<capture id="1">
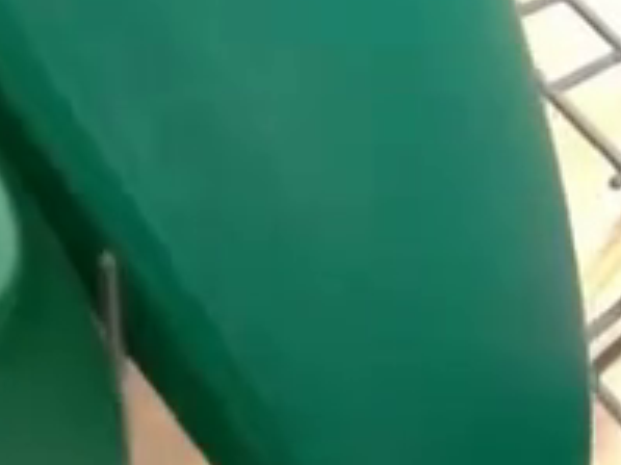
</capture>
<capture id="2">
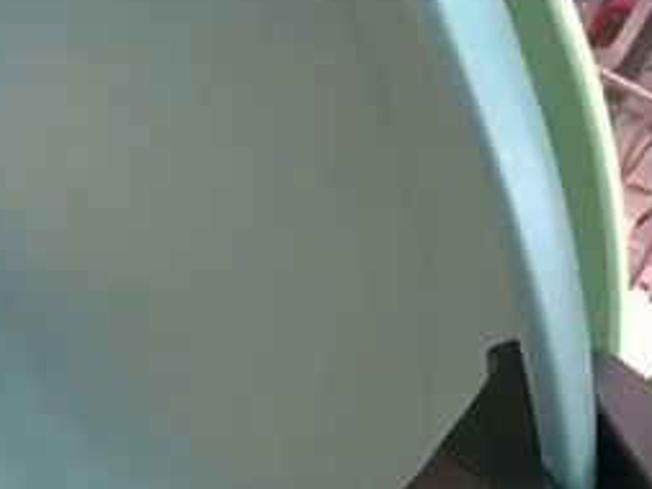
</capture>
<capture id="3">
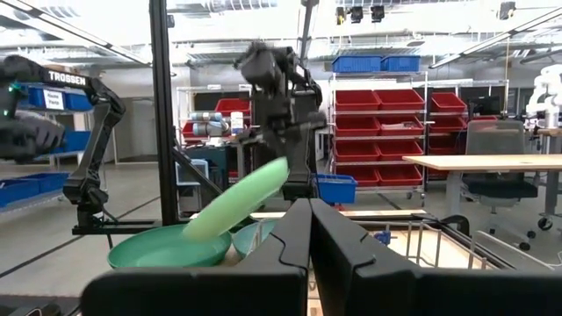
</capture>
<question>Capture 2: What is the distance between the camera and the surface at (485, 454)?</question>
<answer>73 millimetres</answer>
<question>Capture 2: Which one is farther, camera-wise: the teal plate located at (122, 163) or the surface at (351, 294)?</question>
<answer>the teal plate located at (122, 163)</answer>
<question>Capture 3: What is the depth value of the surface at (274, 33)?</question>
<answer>4715 millimetres</answer>
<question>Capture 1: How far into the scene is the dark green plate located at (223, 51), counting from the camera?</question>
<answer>69 millimetres</answer>
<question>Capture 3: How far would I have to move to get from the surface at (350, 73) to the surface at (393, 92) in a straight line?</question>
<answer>648 millimetres</answer>
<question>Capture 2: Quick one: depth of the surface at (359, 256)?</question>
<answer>124 millimetres</answer>
